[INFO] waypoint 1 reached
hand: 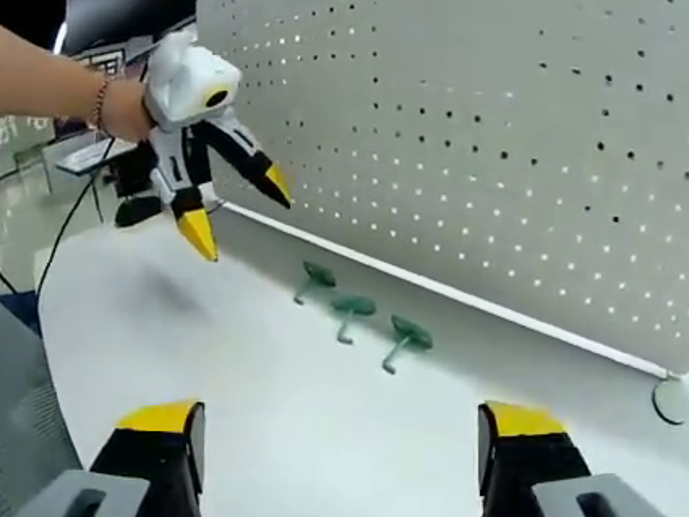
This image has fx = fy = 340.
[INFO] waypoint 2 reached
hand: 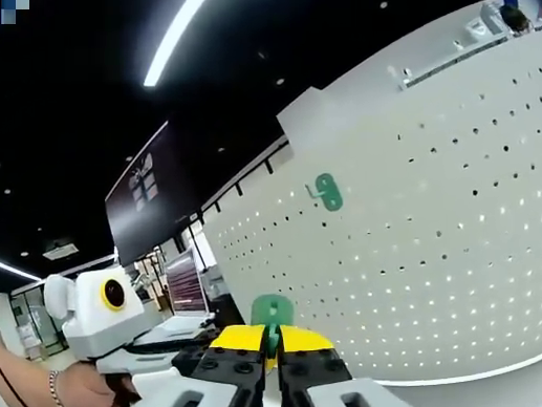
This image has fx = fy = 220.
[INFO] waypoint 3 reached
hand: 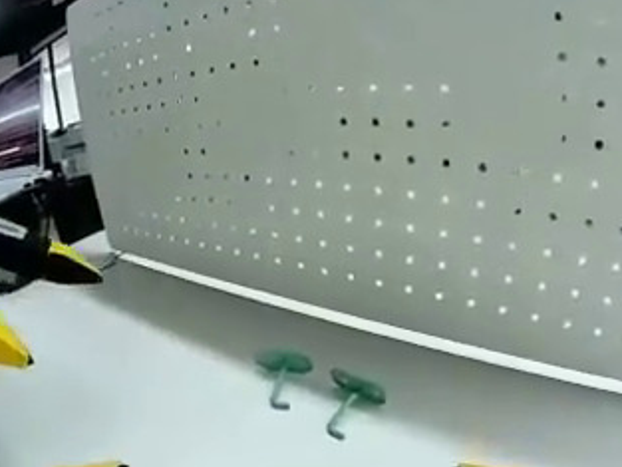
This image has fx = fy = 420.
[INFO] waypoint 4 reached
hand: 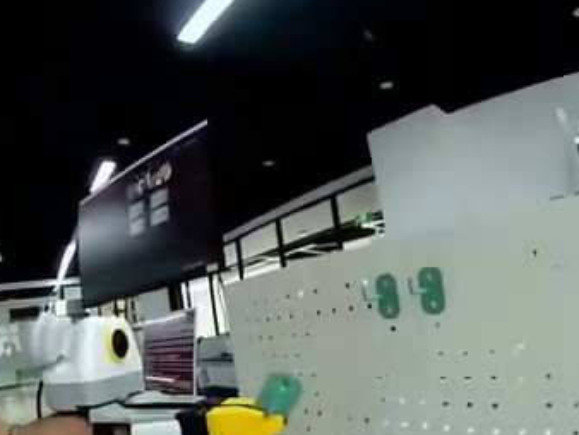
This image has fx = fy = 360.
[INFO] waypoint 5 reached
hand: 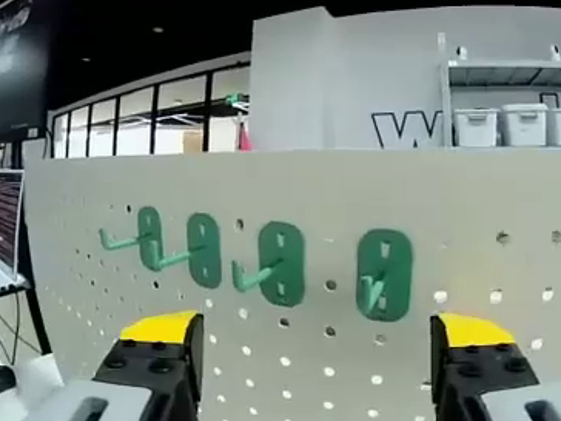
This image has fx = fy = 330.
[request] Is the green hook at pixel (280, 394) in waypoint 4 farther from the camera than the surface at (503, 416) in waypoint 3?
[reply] Nope
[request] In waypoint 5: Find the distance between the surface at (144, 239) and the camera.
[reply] ~0.217 m
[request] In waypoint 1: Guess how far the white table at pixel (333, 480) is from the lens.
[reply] ~0.180 m
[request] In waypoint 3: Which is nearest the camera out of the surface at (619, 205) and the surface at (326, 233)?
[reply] The surface at (619, 205)
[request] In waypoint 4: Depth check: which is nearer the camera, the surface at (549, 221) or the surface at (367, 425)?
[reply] The surface at (549, 221)
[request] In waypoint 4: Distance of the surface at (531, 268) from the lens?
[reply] ~0.245 m
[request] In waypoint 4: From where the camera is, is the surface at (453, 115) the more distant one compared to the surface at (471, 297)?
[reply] Yep
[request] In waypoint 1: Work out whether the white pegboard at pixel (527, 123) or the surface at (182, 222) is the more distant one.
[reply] The surface at (182, 222)
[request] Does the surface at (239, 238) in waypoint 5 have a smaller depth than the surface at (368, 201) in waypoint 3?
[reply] Yep
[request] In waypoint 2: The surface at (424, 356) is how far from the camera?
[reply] ~0.186 m
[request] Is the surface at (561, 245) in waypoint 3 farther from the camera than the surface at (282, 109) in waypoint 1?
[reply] Nope
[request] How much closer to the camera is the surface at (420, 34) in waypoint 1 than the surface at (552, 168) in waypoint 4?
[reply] 1.879 m
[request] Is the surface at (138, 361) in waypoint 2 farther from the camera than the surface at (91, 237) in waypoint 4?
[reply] Nope
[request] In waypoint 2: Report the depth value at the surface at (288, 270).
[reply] ~0.325 m
